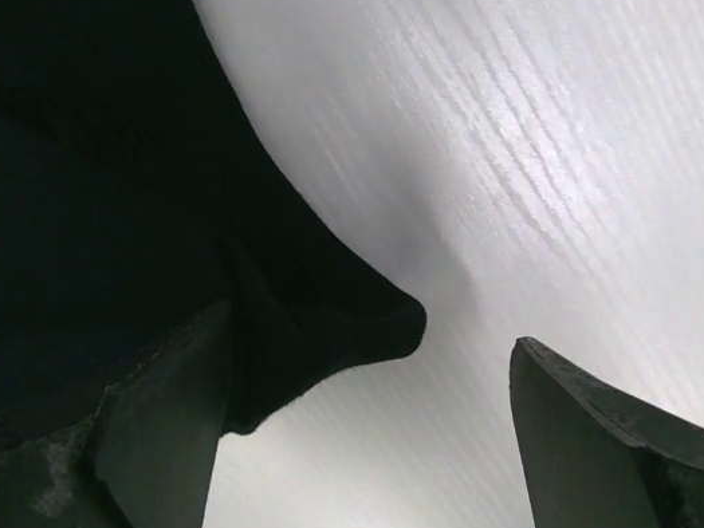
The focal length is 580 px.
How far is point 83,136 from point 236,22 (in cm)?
5.5

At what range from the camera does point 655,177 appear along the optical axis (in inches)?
6.30

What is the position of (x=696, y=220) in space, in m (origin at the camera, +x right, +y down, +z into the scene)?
(0.101, -0.013, 0.164)

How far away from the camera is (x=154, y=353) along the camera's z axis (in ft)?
0.41

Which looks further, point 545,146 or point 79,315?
point 79,315

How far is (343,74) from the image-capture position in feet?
0.49

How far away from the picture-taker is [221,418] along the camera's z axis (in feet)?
0.45

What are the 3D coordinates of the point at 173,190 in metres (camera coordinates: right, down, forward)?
(-0.051, -0.021, 0.169)

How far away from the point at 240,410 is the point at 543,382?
0.10m

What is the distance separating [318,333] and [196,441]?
6.1 cm

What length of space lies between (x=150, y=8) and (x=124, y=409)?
0.11m

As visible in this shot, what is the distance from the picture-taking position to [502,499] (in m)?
0.20

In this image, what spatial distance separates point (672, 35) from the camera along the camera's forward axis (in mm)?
148

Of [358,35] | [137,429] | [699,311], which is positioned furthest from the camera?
[699,311]

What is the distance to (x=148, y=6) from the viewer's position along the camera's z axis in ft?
0.49

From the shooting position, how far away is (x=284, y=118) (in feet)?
0.50

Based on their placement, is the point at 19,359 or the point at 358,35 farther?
the point at 19,359

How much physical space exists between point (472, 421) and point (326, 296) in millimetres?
63

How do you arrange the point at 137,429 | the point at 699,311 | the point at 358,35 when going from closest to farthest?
1. the point at 137,429
2. the point at 358,35
3. the point at 699,311

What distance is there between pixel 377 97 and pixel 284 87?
24 mm

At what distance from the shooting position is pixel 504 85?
0.15 m

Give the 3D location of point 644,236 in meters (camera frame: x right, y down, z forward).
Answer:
(0.086, -0.008, 0.166)

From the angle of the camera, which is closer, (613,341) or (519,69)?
(519,69)
